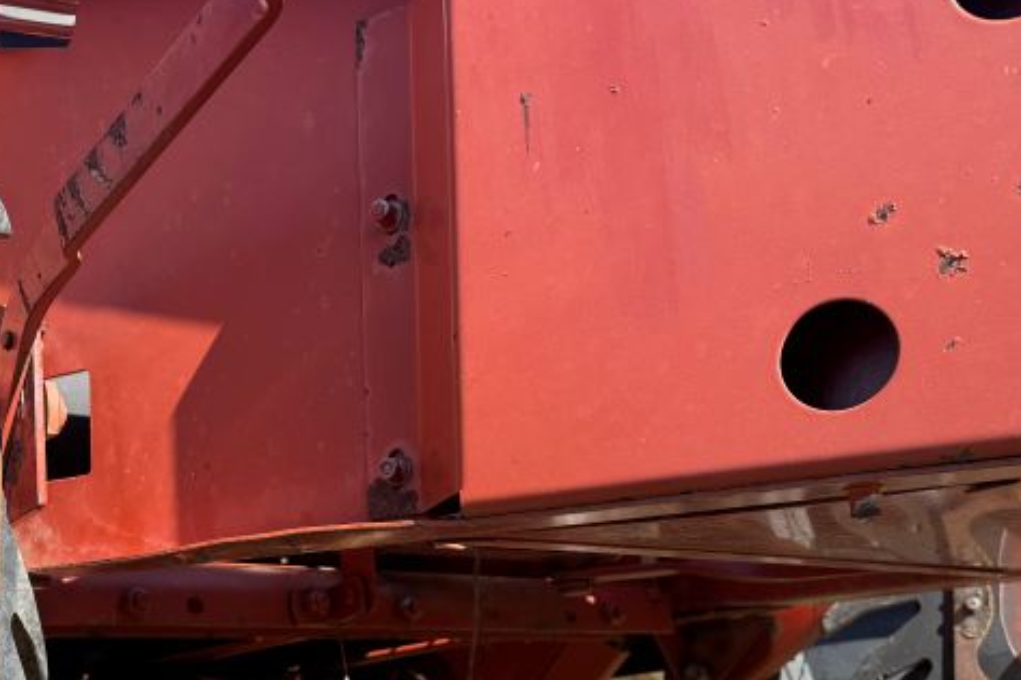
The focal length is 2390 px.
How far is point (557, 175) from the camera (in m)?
1.88
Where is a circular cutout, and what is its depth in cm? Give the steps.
Pixel: (840, 355)
Edges: (786, 385), (892, 324)
Apparent span = √((892 − 786)² + (385 − 324)²) = 122 px
Actual span ≈ 9.3 cm
Depth = focal length × actual span ÷ apparent span = 2390 × 9.3 ÷ 122 = 182.2 cm
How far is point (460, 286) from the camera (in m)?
1.92
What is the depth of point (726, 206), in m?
1.81
